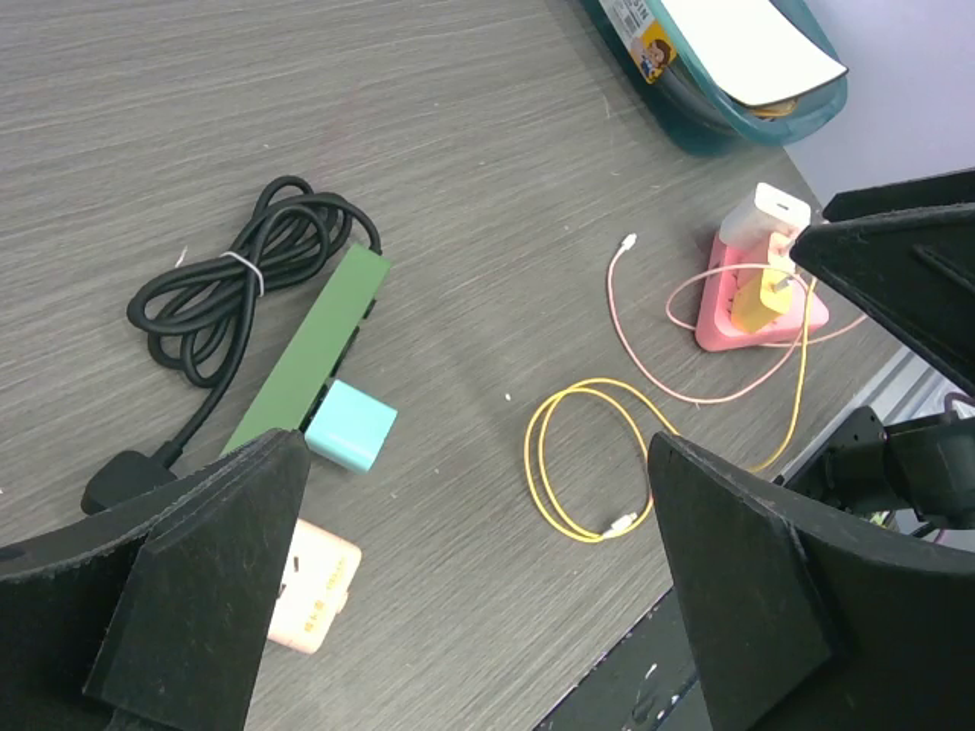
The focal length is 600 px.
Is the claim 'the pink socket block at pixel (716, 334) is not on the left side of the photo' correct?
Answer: Yes
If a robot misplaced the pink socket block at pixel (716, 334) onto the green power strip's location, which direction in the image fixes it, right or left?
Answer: Right
